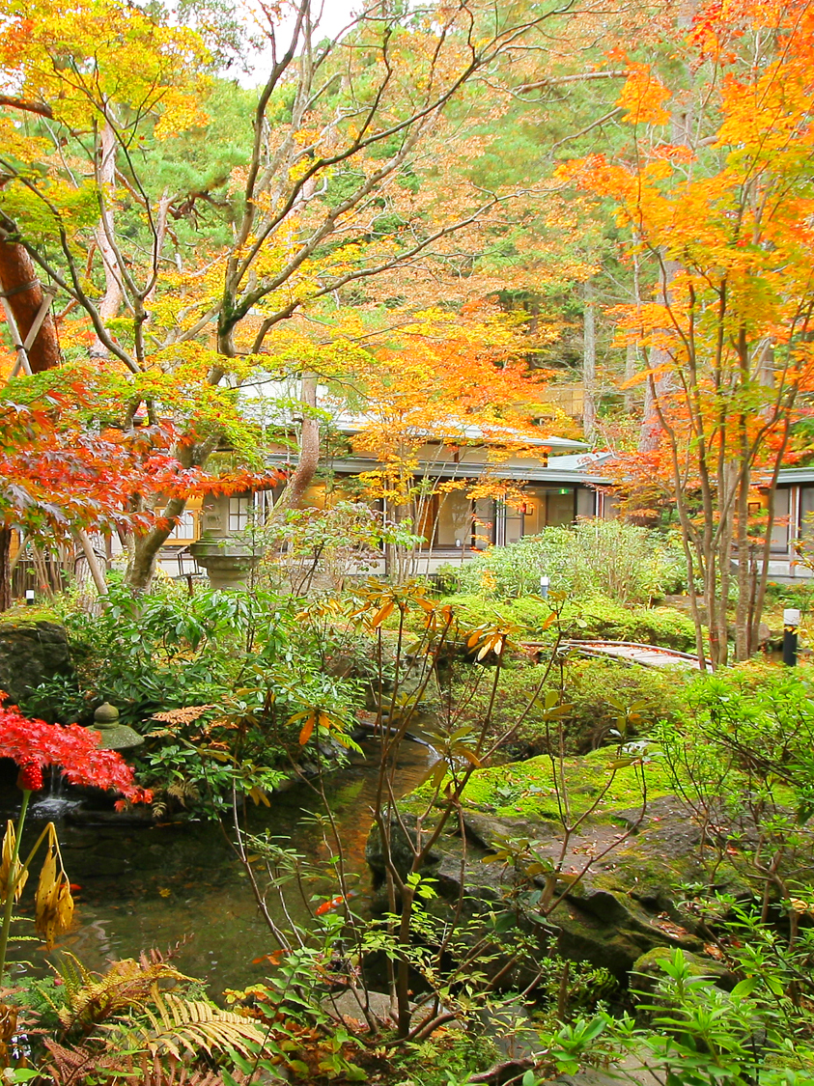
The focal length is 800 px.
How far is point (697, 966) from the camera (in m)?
2.910
